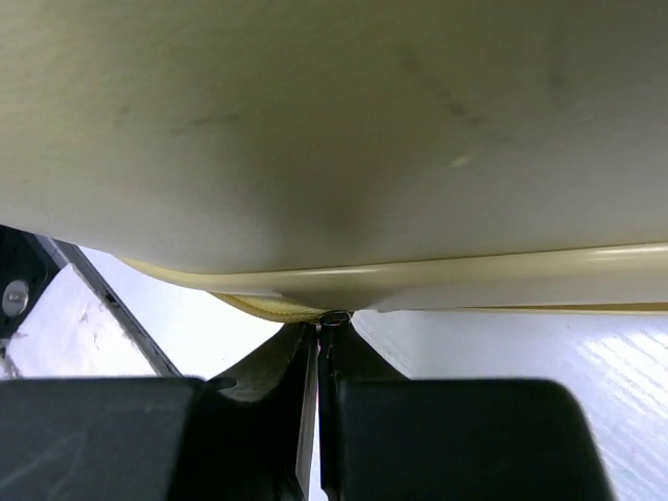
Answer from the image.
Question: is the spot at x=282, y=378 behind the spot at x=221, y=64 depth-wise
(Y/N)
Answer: Y.

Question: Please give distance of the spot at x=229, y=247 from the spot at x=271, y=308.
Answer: The distance from the spot at x=229, y=247 to the spot at x=271, y=308 is 3.7 centimetres.

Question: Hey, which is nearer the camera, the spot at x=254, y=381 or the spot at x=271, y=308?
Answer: In the comparison between the spot at x=254, y=381 and the spot at x=271, y=308, the closer to the camera is the spot at x=254, y=381.

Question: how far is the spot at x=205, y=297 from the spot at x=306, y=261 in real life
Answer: Straight-line distance, the spot at x=306, y=261 to the spot at x=205, y=297: 18.9 centimetres.

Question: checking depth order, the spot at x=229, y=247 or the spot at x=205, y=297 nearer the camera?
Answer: When the spot at x=229, y=247 and the spot at x=205, y=297 are compared by distance to the camera, the closer is the spot at x=229, y=247.

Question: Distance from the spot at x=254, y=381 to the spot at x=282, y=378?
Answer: The spot at x=282, y=378 and the spot at x=254, y=381 sit about 0.6 centimetres from each other.

